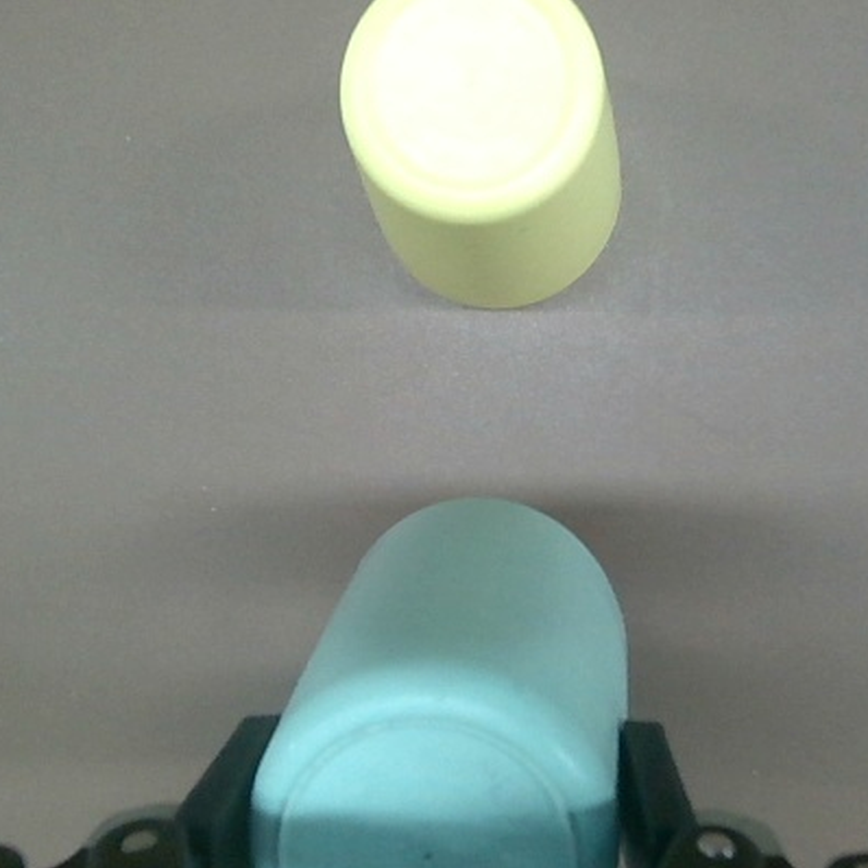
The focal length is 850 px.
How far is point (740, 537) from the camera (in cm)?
26.1
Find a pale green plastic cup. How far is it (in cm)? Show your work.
Pixel: (437, 832)
Edges: (275, 737), (616, 737)
Size in pixels = 616 - 275 = 341 px
True size ≈ 5.3 cm
Depth = focal length * true size / size in pixels = 850 * 5.3 / 341 = 13.2 cm
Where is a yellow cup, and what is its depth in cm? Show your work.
Pixel: (472, 92)
Edges: (358, 167), (608, 96)
Size in pixels = sqrt((608 - 358)^2 + (167 - 96)^2) = 260 px
True size ≈ 5.5 cm
Depth = focal length * true size / size in pixels = 850 * 5.5 / 260 = 18.0 cm
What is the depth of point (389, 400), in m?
0.26
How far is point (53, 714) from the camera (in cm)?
27.5
